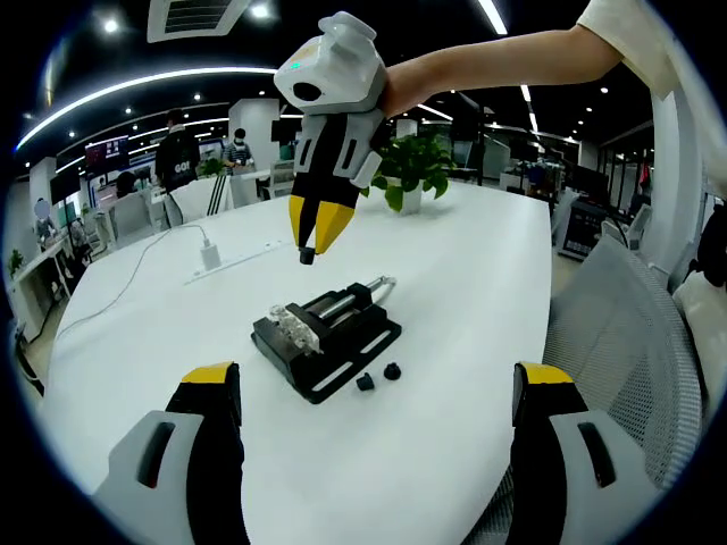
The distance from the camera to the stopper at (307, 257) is 21.0 cm.
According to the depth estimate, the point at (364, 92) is 14.4 cm from the camera.
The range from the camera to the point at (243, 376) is 22.6 cm.
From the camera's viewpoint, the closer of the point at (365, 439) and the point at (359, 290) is the point at (365, 439).
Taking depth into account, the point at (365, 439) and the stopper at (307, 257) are 17.4 cm apart.
